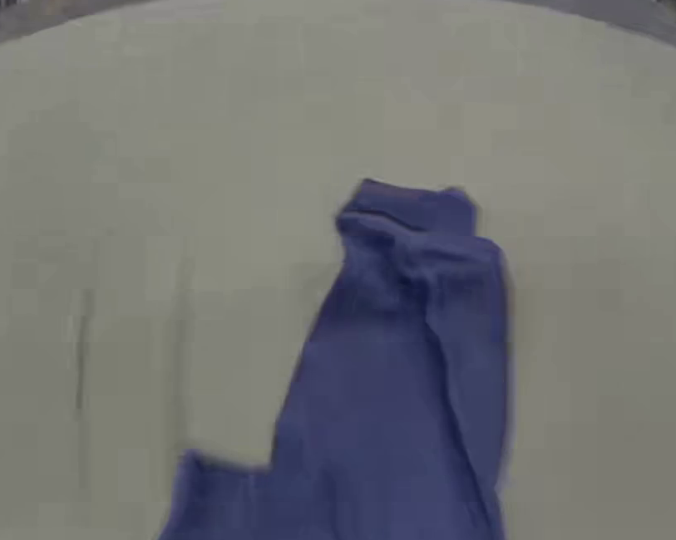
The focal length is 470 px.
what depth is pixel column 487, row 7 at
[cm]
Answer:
75.5
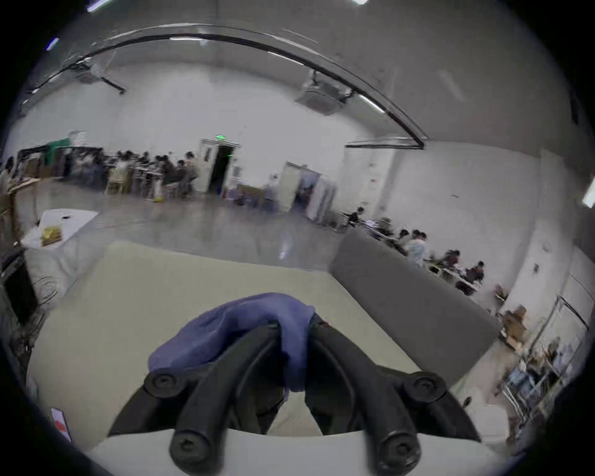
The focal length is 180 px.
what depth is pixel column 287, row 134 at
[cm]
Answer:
644.5
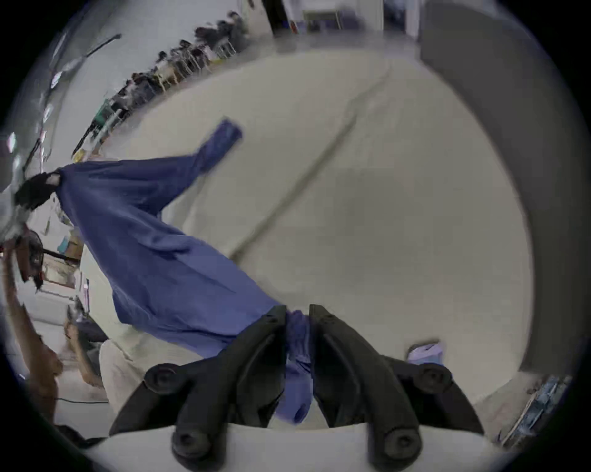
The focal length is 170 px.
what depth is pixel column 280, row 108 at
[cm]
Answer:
47.5
